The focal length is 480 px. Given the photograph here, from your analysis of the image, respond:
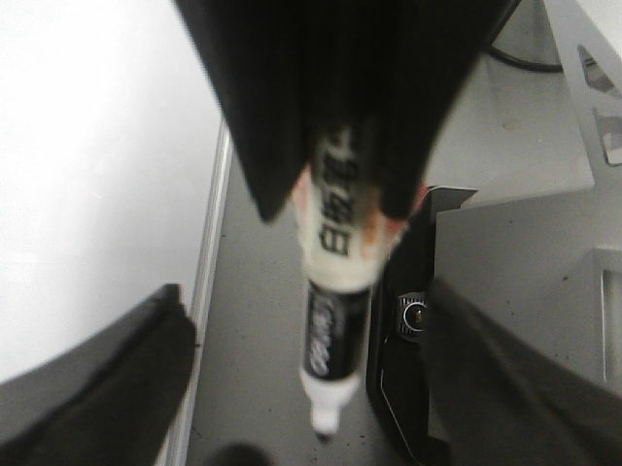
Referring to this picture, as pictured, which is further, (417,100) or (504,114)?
(504,114)

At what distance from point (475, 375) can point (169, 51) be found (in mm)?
337

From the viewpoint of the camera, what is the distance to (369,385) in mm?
959

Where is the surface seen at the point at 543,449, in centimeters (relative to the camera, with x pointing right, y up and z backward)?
(3.5, -3.6, -7.2)

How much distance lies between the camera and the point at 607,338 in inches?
18.00

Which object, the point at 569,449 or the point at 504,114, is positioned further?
the point at 504,114

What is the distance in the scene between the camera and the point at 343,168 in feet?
0.270

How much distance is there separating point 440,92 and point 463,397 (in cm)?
6.3

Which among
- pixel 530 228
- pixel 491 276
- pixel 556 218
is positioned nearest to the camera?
pixel 556 218

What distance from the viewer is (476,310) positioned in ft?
0.349

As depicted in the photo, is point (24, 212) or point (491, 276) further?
point (491, 276)

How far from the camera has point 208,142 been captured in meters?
0.396

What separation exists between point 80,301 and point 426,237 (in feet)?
2.384

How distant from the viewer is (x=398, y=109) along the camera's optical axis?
0.226 feet

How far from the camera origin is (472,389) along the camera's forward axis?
9.4cm

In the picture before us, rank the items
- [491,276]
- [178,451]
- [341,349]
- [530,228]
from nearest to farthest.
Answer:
[341,349]
[178,451]
[530,228]
[491,276]

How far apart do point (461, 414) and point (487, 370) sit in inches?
0.54

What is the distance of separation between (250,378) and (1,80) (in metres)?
0.854

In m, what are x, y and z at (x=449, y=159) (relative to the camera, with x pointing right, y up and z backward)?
(0.335, 0.126, -1.163)

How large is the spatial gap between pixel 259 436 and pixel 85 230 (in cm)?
81.9

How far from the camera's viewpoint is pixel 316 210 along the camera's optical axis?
0.307 ft

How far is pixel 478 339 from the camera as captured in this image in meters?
0.095

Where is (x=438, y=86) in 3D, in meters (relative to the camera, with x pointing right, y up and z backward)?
(0.018, 0.018, -0.067)
